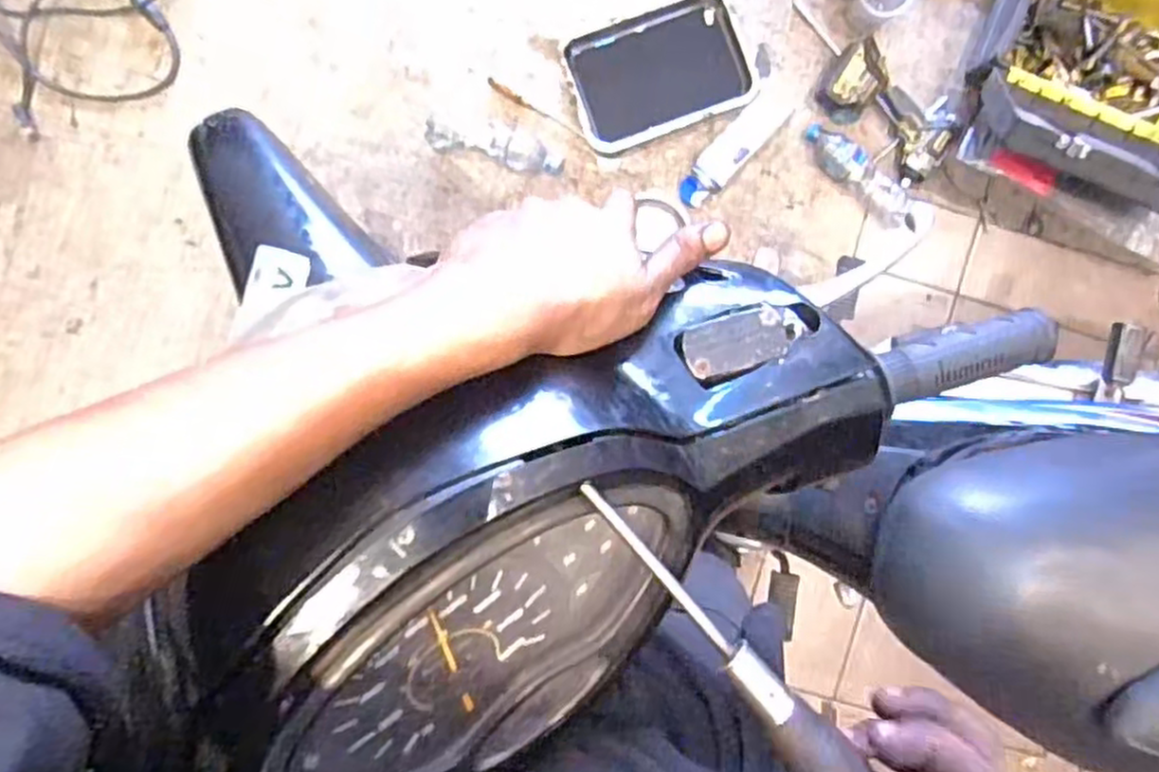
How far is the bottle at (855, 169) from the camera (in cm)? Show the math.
Opposite edges: (805, 129), (916, 228)
Real size ≈ 27.1 cm
Size in pixels = √((916 - 805)² + (228 - 129)²) = 149 px
Focal length ≈ 750 px
Distance = focal length · real size / size in pixels = 750 · 27.1 / 149 = 136.4 cm
